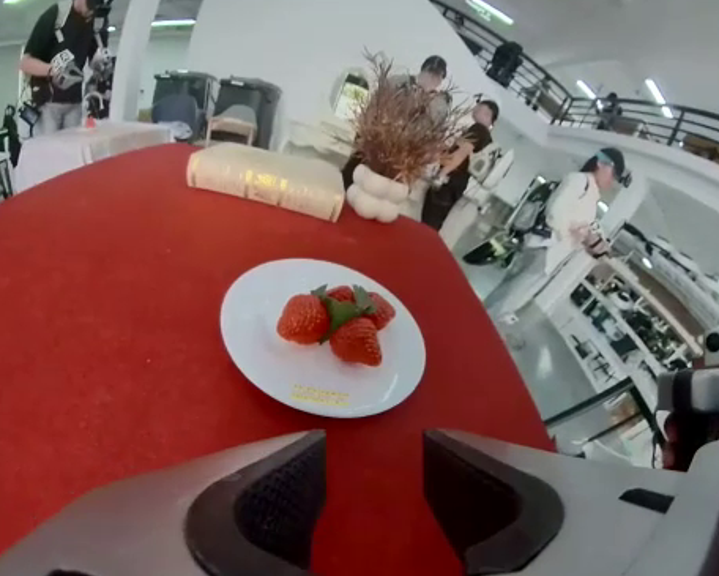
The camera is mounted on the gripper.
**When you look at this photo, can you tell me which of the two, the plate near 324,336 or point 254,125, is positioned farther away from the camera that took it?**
Point 254,125.

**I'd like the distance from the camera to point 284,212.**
1.0 feet.

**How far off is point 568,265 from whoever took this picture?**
8.7 feet.

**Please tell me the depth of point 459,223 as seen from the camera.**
9.7 feet.

